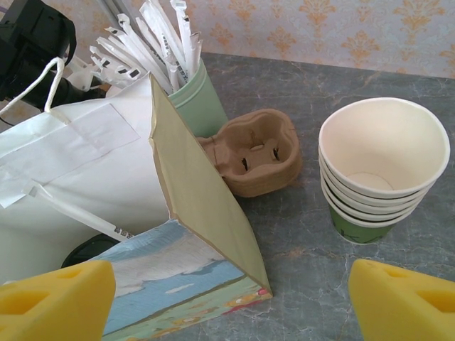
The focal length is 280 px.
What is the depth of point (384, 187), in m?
0.293
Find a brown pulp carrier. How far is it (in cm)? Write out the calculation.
Position in the image: (253, 153)
Edge pixels: (237, 117), (274, 190)
Size in pixels = √((274 − 237)² + (190 − 117)²) = 82 px
Real size ≈ 11.3 cm
Distance = focal length × real size ÷ size in pixels = 280 × 11.3 ÷ 82 = 38.6 cm
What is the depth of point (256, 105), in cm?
50.8
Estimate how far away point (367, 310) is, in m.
0.083
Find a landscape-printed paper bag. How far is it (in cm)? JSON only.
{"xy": [199, 213], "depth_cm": 16.9}
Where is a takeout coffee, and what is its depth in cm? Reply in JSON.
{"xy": [87, 250], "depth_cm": 28.9}
